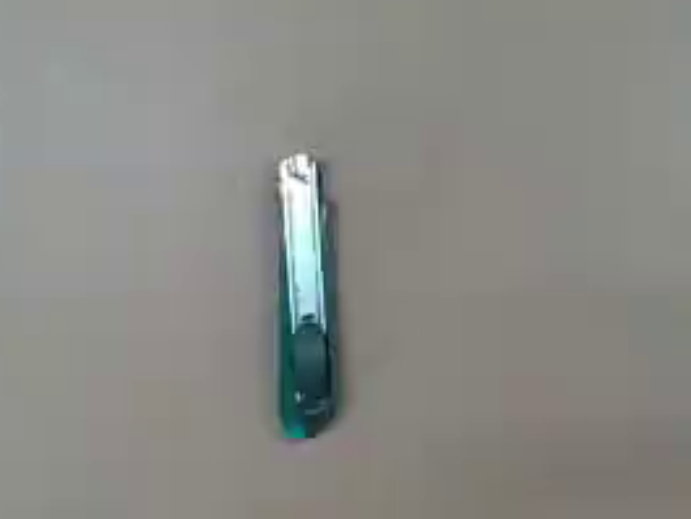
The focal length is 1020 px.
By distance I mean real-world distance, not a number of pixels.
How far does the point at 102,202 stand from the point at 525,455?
0.996ft

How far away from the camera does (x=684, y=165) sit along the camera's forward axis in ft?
2.03

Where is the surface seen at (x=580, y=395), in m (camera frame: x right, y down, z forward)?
(0.146, 0.085, 0.625)

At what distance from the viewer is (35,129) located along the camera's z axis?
24.40 inches

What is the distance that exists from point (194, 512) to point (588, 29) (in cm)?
37.9

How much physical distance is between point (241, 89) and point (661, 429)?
0.33 metres

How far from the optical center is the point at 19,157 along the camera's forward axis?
0.62 m

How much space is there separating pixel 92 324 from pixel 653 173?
1.158 feet

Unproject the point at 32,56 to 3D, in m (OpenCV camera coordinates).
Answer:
(-0.185, -0.119, 0.617)

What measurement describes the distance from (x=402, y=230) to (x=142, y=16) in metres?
0.20

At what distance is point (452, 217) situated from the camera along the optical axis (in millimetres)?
621

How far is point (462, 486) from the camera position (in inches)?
24.74

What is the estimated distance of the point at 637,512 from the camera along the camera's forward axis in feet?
2.06

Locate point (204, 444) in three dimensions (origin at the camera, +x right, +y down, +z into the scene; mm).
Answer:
(-89, 117, 628)

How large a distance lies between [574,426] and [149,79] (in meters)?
0.33

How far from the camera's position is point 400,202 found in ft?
2.04

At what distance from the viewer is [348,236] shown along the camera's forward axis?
2.040 ft

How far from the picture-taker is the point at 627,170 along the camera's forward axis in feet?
2.03
